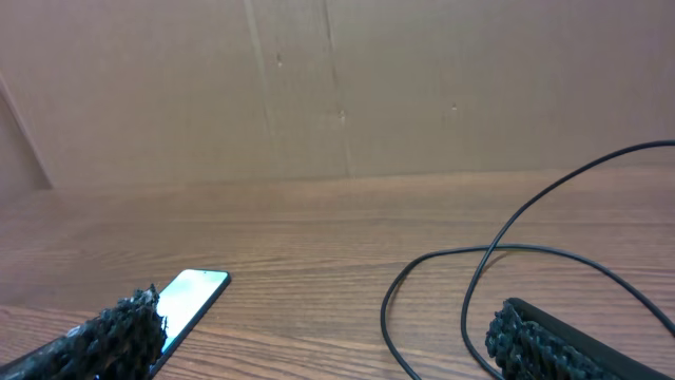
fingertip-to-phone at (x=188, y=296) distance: 36 cm
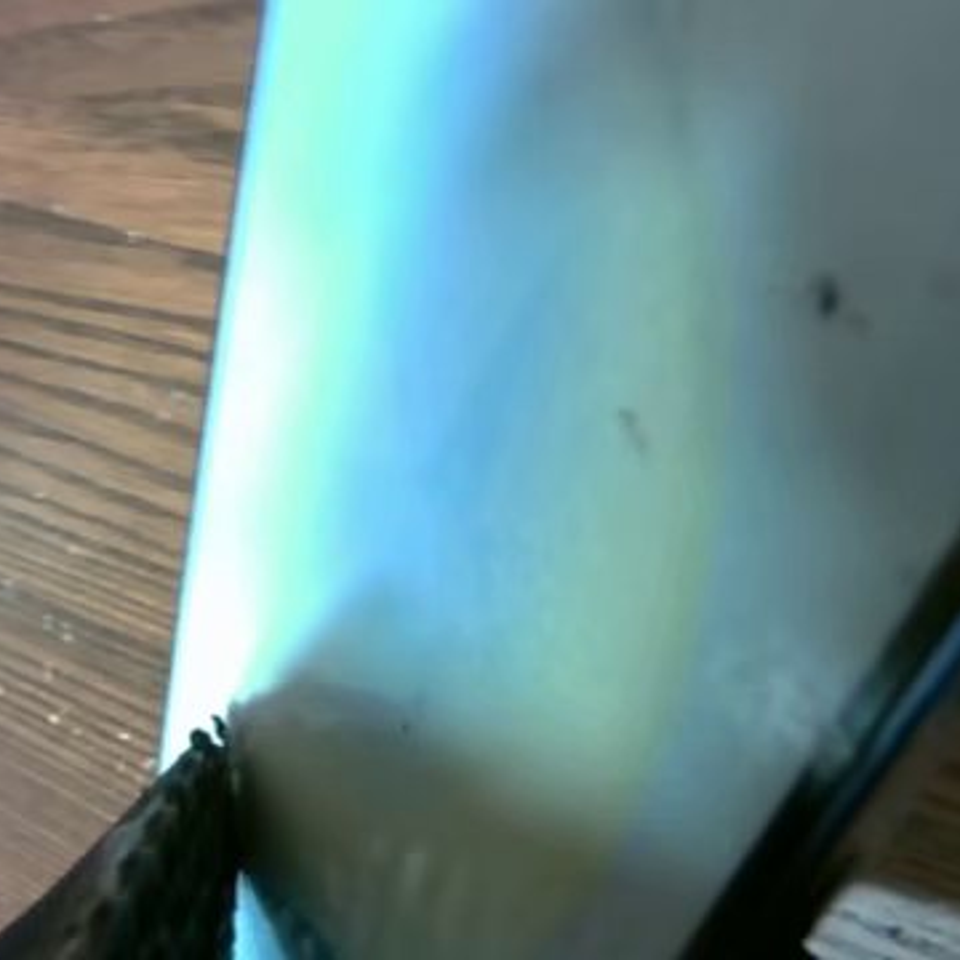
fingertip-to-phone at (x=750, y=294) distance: 6 cm
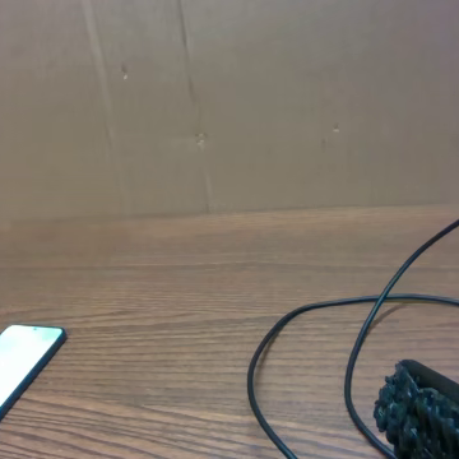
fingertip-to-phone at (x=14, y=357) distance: 36 cm
